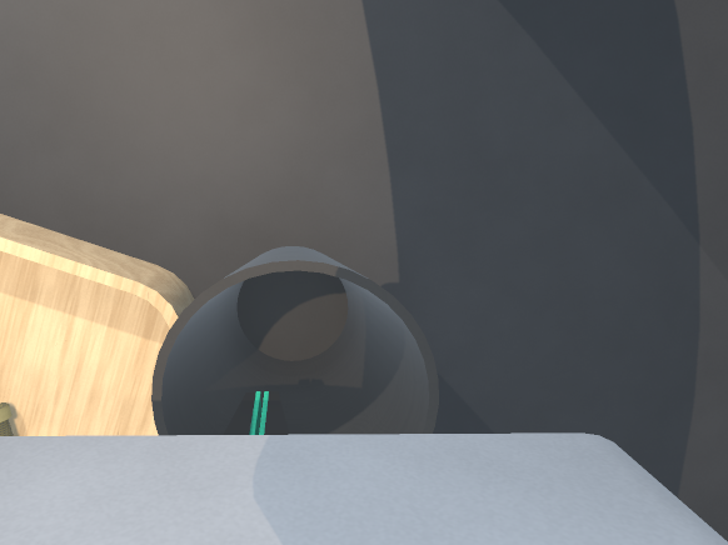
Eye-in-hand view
Which is nearer the gripper: the cup, or pixel (535, 88)? Use a full sentence.
=> Given the cup and pixel (535, 88), the closer one to the gripper is the cup.
